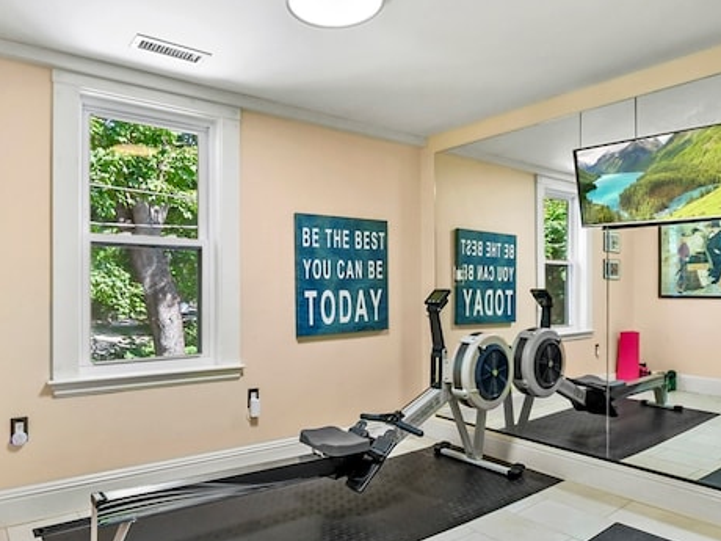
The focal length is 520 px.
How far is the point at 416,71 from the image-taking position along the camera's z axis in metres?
3.40

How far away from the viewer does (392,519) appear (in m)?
2.91

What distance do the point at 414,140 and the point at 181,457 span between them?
10.7 ft

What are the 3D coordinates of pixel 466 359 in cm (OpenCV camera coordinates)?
(72, 62, 367)

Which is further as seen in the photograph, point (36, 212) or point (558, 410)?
point (558, 410)

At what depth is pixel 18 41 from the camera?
9.18ft

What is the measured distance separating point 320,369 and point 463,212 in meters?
1.86

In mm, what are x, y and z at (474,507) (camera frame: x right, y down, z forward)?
(669, 1407, 3114)

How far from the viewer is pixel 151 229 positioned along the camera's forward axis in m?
3.41

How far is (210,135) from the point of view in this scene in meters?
3.65

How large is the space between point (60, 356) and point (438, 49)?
9.28 feet

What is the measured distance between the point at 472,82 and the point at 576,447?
8.44ft

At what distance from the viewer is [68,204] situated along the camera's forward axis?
9.87ft

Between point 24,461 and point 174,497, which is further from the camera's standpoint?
point 24,461

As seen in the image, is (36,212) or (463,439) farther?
(463,439)

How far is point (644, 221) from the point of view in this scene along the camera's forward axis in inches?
135

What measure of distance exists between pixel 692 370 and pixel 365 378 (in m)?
2.32

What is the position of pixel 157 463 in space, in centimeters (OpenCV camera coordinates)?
(-132, 125, 326)

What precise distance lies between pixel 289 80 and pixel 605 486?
3.32 m

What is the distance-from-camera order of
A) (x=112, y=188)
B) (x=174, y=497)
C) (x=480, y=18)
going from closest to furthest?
(x=174, y=497), (x=480, y=18), (x=112, y=188)

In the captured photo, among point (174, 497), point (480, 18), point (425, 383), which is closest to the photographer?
point (174, 497)

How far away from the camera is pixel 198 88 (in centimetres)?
348

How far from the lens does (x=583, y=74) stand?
138 inches
